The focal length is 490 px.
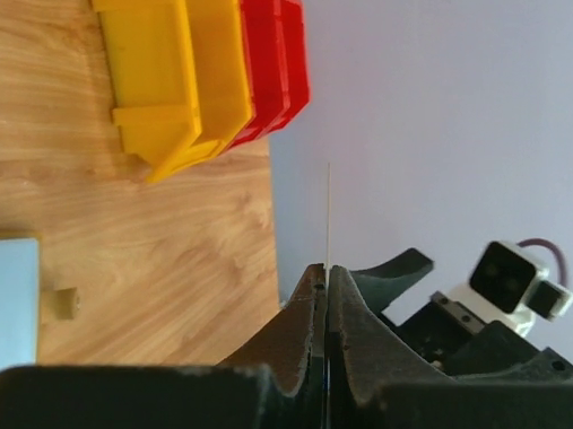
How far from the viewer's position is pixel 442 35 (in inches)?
28.95

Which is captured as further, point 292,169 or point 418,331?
point 292,169

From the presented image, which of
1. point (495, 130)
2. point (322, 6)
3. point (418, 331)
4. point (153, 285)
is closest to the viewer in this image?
point (418, 331)

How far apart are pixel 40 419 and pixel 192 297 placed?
1.726 ft

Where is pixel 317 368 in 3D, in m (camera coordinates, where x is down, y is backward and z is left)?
(0.024, -0.077, -0.005)

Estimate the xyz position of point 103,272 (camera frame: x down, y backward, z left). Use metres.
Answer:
(0.047, -0.409, 0.147)

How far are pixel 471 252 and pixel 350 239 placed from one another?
0.201m

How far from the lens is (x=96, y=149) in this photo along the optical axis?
40.4 cm

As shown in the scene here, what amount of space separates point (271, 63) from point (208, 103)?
0.135 metres

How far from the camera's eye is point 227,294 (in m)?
0.630

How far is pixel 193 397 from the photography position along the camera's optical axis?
32mm

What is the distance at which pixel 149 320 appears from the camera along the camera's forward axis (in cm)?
46.7

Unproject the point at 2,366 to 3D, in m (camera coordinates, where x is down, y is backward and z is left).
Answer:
(0.089, -0.300, 0.166)

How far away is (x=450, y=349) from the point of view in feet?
1.043

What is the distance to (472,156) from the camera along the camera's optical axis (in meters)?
0.750

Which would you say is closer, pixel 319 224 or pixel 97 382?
pixel 97 382

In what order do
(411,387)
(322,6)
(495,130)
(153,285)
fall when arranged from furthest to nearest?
(322,6) > (495,130) > (153,285) > (411,387)

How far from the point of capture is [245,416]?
0.032 m

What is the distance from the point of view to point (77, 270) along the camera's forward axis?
1.250 ft

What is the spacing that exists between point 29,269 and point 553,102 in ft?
2.336

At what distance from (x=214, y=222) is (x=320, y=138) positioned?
29.7 cm

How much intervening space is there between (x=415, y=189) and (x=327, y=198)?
0.488 feet

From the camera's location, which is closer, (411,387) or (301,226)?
(411,387)
